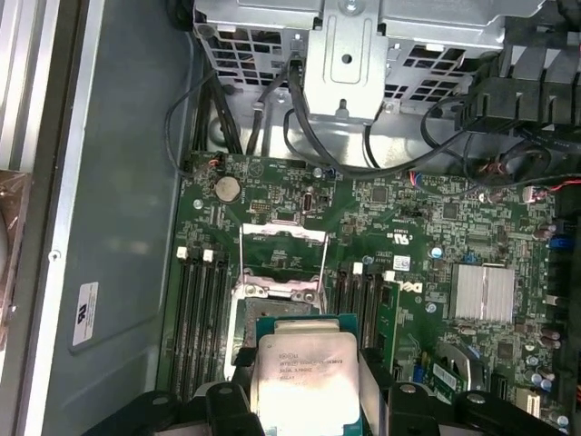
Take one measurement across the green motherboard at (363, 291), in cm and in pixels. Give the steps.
Real span: about 30.2 cm
Endpoints: (169, 272), (545, 309)
Apparent span = sqrt((545 - 169)^2 + (309 - 272)^2) = 378 px
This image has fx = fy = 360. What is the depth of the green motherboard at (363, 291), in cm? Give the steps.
Distance from the camera = focal length * real span / apparent span = 360 * 30.2 / 378 = 28.8 cm
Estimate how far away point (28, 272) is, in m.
0.14
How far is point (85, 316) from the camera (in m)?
0.18
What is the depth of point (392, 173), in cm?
28.5
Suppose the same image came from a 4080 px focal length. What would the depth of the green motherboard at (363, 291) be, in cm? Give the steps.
Distance from the camera = focal length * real span / apparent span = 4080 * 30.2 / 378 = 326.0 cm
